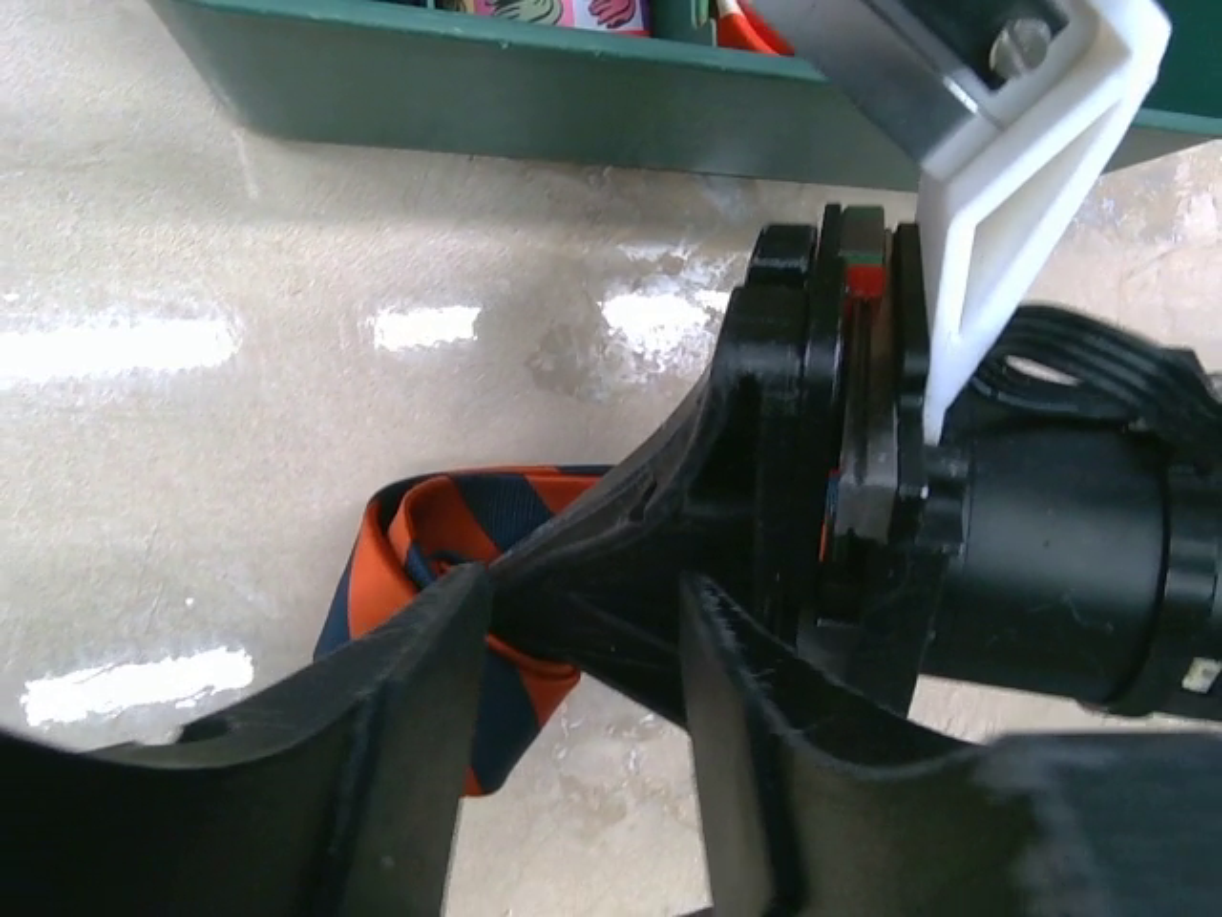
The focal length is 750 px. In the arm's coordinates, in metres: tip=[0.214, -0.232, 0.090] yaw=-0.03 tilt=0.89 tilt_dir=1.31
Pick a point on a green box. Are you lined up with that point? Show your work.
Green box: at (333, 71)
Spot straight below the gripper: (570, 580)
Gap right in the image ≈ -0.050 m
Gap up in the image ≈ 0.108 m
Image right, in the arm's axes = (cos(yaw), sin(yaw)) = (cos(-0.03), sin(-0.03)) = (1.000, -0.030)
Image up, in the arm's axes = (-sin(yaw), cos(yaw)) = (0.030, 1.000)
Move = gap right * image right + gap up * image up = -0.050 * (1.000, -0.030) + 0.108 * (0.030, 1.000) = (-0.047, 0.110) m
New position = tip + move = (0.214, -0.232) + (-0.047, 0.110) = (0.167, -0.122) m
Distance to move = sqrt((-0.047)^2 + 0.110^2) = 0.120 m
Lined up (within 0.02 m)? 0.120 >= 0.02, so no
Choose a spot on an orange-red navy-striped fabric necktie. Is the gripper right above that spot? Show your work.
Orange-red navy-striped fabric necktie: at (430, 524)
Spot straight below the gripper: (570, 580)
Gap right in the image ≈ -0.027 m
Gap up in the image ≈ 0.009 m
Image right, in the arm's axes = (cos(yaw), sin(yaw)) = (cos(-0.03), sin(-0.03)) = (1.000, -0.030)
Image up, in the arm's axes = (-sin(yaw), cos(yaw)) = (0.030, 1.000)
Move = gap right * image right + gap up * image up = -0.027 * (1.000, -0.030) + 0.009 * (0.030, 1.000) = (-0.027, 0.010) m
New position = tip + move = (0.214, -0.232) + (-0.027, 0.010) = (0.187, -0.222) m
Distance to move = sqrt((-0.027)^2 + 0.010^2) = 0.029 m
Lined up (within 0.02 m)? 0.029 >= 0.02, so no
